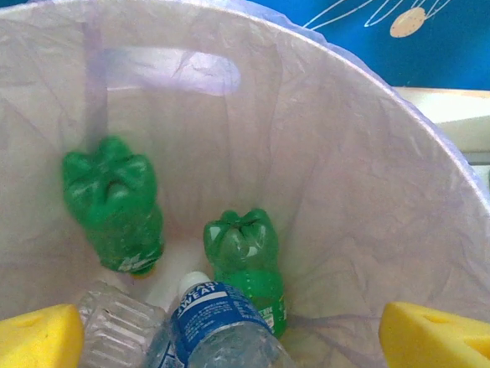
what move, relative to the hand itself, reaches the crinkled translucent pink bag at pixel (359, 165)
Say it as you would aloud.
Right: three inches, then up: zero inches, then forward: four inches.
